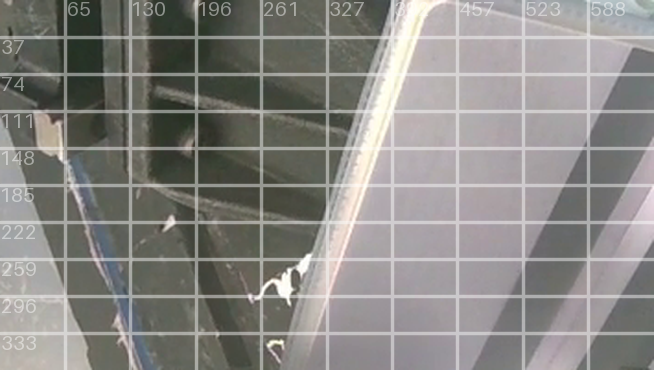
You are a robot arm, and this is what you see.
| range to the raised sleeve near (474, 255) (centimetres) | 14 |
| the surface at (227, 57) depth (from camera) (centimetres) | 16 |
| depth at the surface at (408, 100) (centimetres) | 12 |
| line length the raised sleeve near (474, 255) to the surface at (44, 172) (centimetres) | 31 |
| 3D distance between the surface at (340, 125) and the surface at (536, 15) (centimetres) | 5 |
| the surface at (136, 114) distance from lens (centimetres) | 16 |
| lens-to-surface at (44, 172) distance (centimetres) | 40 |
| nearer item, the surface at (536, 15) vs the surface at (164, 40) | surface at (536, 15) |
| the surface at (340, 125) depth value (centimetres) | 15 |
